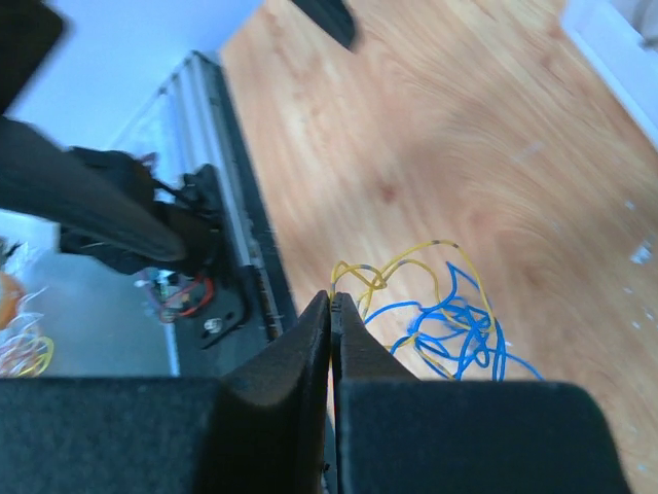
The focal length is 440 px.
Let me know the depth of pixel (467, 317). Approximately 10.9 in
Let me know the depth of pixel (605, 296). Approximately 9.1 in
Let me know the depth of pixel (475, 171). Approximately 11.8 in
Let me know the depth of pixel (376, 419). Approximately 1.3 in
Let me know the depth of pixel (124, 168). Approximately 14.4 in
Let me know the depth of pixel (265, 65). Approximately 19.6 in
